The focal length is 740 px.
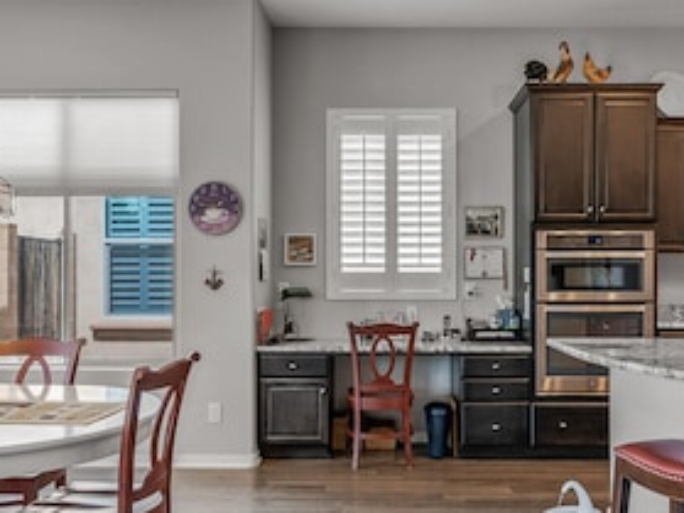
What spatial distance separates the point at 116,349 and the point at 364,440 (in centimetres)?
206

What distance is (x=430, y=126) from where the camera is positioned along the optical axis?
573 cm

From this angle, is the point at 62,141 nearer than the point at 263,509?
No

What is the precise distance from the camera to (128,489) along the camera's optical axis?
2448 millimetres

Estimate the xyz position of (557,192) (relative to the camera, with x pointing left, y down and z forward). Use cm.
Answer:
(-150, -44, 504)

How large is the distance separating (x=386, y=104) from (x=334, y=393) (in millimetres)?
2237

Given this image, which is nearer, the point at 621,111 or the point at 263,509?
the point at 263,509

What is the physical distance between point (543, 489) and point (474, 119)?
2.84m

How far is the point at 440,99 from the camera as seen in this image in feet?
18.8

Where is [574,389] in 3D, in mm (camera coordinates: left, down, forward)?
(-1604, 909, 4965)

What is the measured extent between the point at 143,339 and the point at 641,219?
384cm

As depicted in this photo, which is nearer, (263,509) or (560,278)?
(263,509)

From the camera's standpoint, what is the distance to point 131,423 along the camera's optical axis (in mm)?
2394

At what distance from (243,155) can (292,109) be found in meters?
1.00

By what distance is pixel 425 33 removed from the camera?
5.77m

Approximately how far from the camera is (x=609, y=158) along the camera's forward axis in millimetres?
5032

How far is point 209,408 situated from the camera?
4.96 metres

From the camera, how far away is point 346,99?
18.9ft

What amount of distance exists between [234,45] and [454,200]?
198cm

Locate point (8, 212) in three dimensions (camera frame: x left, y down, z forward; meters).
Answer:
(1.26, -0.16, 2.95)

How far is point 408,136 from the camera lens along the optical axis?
226 inches
